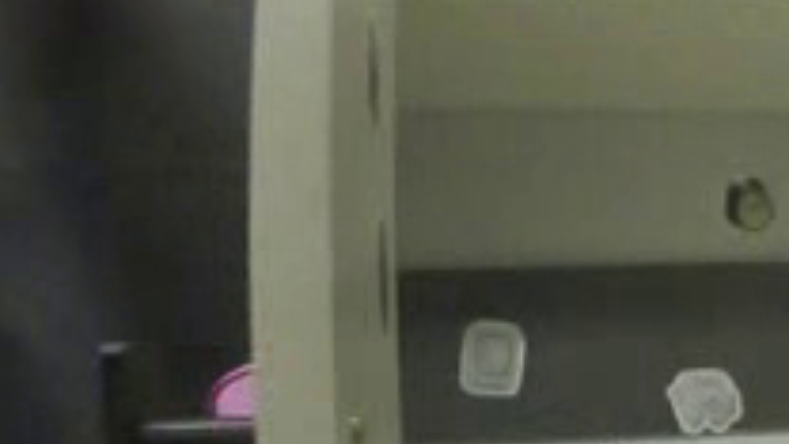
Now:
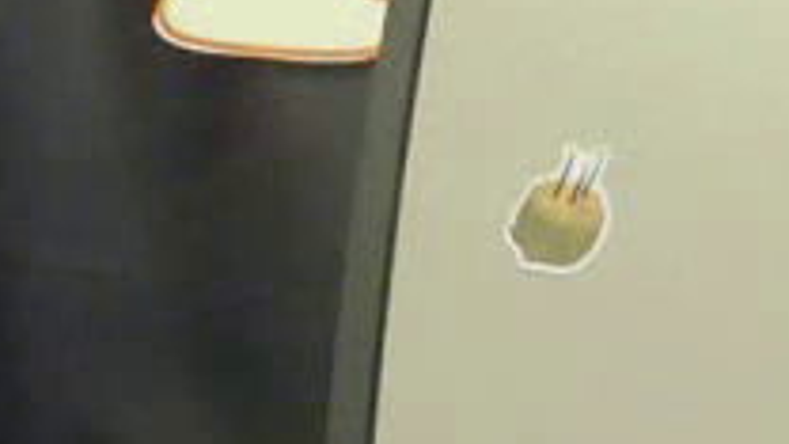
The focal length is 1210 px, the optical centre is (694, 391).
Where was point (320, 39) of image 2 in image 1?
out of view
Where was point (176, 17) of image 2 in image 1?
out of view
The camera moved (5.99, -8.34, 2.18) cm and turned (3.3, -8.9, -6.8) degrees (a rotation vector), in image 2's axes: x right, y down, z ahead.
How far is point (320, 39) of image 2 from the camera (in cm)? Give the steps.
Match in image 1: out of view, so can't triangulate
Estimated depth: about 73.6 cm
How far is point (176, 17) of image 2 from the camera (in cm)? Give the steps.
Match in image 1: out of view, so can't triangulate
Estimated depth: about 72.7 cm
